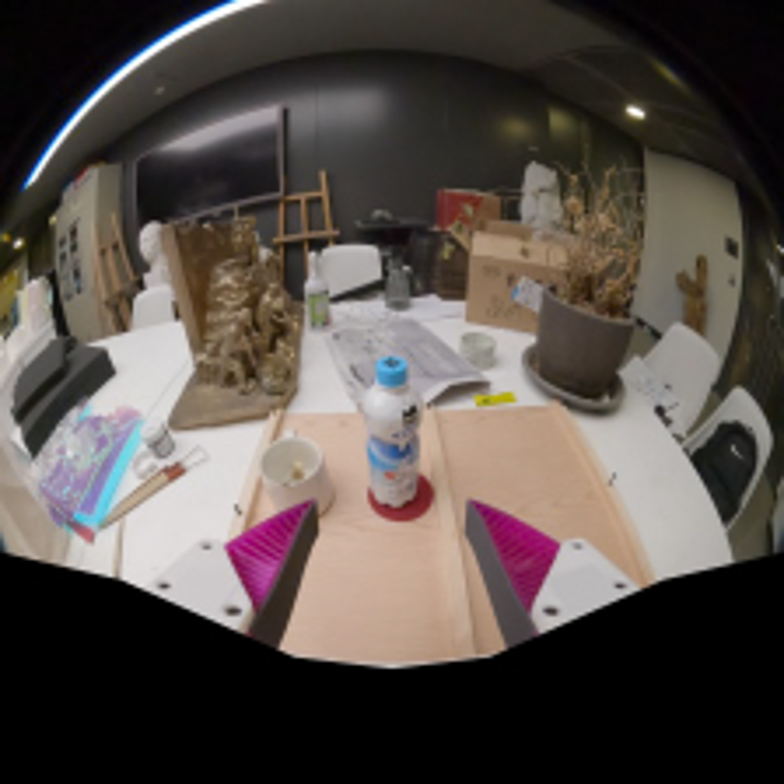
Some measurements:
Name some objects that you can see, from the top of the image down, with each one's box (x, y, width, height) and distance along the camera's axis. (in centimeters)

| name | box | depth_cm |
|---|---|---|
| wooden easel | [273, 172, 67, 90] | 203.9 |
| brown relief sculpture | [161, 217, 143, 213] | 50.3 |
| cardboard box | [466, 231, 101, 101] | 76.4 |
| white chair | [322, 245, 60, 56] | 165.5 |
| plastic bottle | [304, 252, 25, 77] | 77.6 |
| white chair | [133, 284, 42, 48] | 142.6 |
| gray plant pot | [536, 290, 98, 109] | 51.3 |
| newspaper | [326, 318, 160, 84] | 66.3 |
| plastic bottle | [364, 357, 60, 151] | 29.5 |
| wooden board | [280, 406, 371, 259] | 29.6 |
| small glass jar | [140, 420, 35, 38] | 42.6 |
| white mug | [259, 430, 77, 84] | 42.3 |
| red round coaster | [368, 476, 66, 46] | 40.8 |

